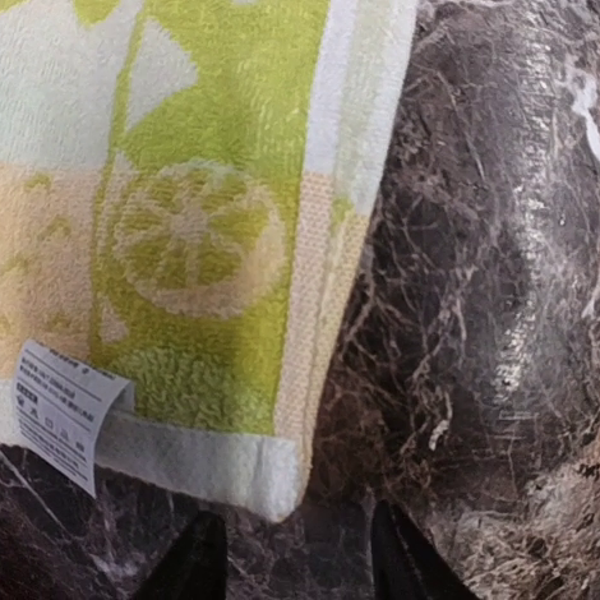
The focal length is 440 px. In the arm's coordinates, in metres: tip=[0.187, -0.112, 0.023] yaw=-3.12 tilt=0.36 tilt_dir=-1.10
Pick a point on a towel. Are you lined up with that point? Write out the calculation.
Towel: pixel (167, 152)
Where the gripper would land: (308, 495)
Offset right in the picture ≈ -0.028 m
Offset up in the picture ≈ 0.087 m
Picture right, in the arm's axes = (cos(yaw), sin(yaw)) = (cos(-3.12), sin(-3.12)) = (-1.000, -0.022)
Picture up, in the arm's axes = (-sin(yaw), cos(yaw)) = (0.022, -1.000)
Move = offset right × picture right + offset up × picture up = -0.028 × (-1.000, -0.022) + 0.087 × (0.022, -1.000) = (0.030, -0.086) m
New position = tip + move = (0.187, -0.112) + (0.030, -0.086) = (0.217, -0.198) m
Distance to move = √(0.030² + (-0.086)²) = 0.091 m
Lined up (within 0.02 m)? 0.091 ≥ 0.02, so no
